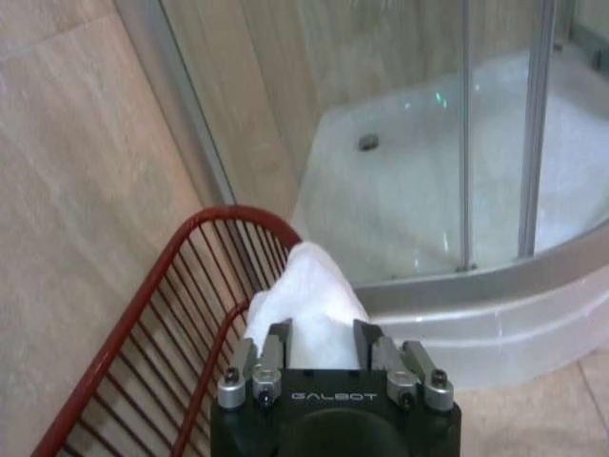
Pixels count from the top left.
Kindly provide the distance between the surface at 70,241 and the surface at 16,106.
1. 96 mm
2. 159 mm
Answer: 1
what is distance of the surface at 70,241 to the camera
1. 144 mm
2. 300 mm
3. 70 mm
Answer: 2
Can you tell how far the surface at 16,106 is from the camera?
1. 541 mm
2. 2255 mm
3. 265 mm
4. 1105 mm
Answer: 3
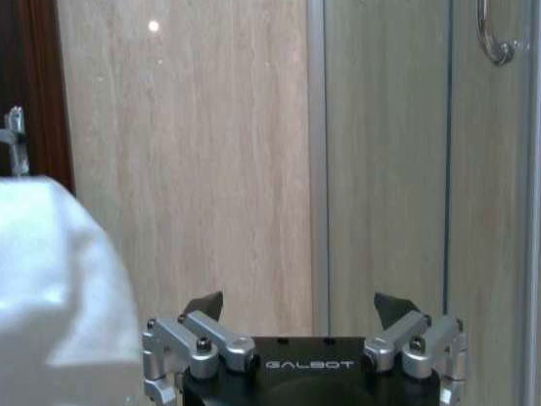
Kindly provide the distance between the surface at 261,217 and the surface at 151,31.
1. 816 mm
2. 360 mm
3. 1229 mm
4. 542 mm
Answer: 2
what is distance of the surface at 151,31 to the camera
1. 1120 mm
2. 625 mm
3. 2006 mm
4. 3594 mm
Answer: 2
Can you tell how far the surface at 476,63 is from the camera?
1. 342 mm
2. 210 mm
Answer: 1
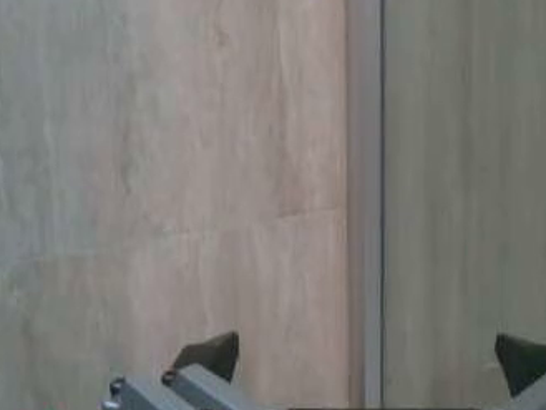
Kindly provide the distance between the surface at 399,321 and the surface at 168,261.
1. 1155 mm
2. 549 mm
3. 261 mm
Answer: 3
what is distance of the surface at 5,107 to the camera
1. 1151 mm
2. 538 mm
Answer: 2
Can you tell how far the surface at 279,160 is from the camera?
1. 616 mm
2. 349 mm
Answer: 1
